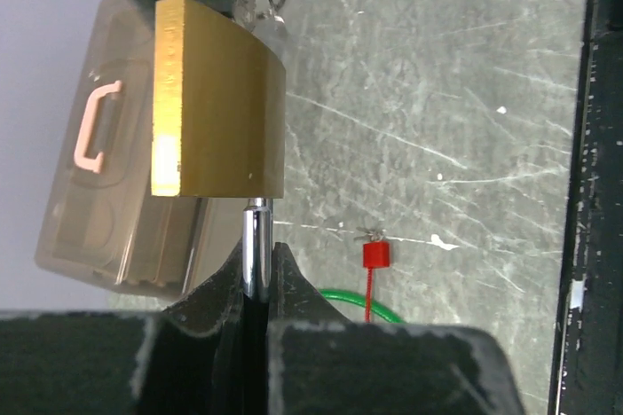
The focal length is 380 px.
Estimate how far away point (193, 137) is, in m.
0.088
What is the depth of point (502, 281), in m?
0.427
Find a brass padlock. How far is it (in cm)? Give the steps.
Pixel: (217, 144)
Endpoints: (217, 196), (221, 15)
Size in the image = sqrt((221 - 217)**2 + (196 - 15)**2) = 181 px
Physical size ~ 4.4 cm
Depth = focal length * physical size / size in the image = 380 * 4.4 / 181 = 9.2 cm
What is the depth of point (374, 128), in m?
0.538
